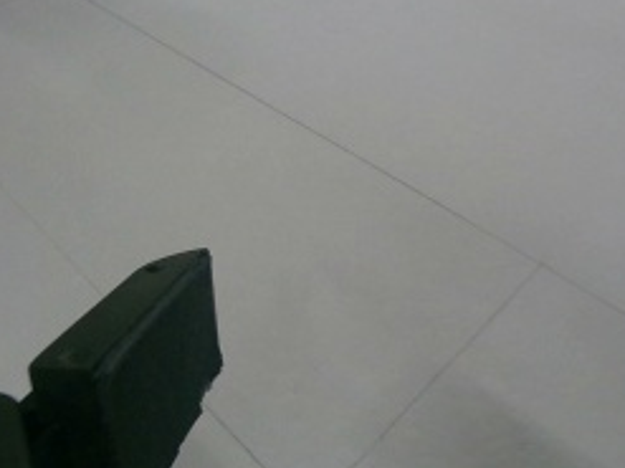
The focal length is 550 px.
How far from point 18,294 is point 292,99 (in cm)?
11.9

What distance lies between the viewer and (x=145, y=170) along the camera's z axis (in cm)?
20.9

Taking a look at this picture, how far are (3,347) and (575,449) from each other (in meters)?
0.155

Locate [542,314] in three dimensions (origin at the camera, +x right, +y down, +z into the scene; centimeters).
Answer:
(6.4, 2.2, 14.5)

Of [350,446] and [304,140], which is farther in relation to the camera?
[304,140]

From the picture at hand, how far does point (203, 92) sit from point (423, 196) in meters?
0.109

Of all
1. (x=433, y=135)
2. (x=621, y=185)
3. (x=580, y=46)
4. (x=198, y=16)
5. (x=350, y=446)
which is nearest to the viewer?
(x=350, y=446)

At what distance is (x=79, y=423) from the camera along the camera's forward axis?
68 millimetres

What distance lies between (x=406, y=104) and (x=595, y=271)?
0.328 ft

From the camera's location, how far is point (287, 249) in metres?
0.174

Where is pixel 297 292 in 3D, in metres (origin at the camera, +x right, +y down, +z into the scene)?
(-0.004, 0.017, 0.163)

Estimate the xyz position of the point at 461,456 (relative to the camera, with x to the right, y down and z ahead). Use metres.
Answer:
(0.035, 0.052, 0.124)

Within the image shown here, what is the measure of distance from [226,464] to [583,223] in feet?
0.407

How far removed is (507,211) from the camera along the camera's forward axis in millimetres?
172

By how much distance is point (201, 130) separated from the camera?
221 mm

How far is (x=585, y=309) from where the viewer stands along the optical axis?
144 millimetres

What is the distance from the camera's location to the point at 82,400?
2.64 inches

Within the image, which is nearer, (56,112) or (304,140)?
(304,140)

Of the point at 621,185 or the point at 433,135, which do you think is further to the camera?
the point at 433,135

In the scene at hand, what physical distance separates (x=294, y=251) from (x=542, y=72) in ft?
0.431

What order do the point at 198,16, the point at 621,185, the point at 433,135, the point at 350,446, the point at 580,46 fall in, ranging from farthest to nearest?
the point at 198,16 → the point at 580,46 → the point at 433,135 → the point at 621,185 → the point at 350,446

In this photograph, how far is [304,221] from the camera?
7.15 inches

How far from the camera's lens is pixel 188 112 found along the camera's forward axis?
0.229 m
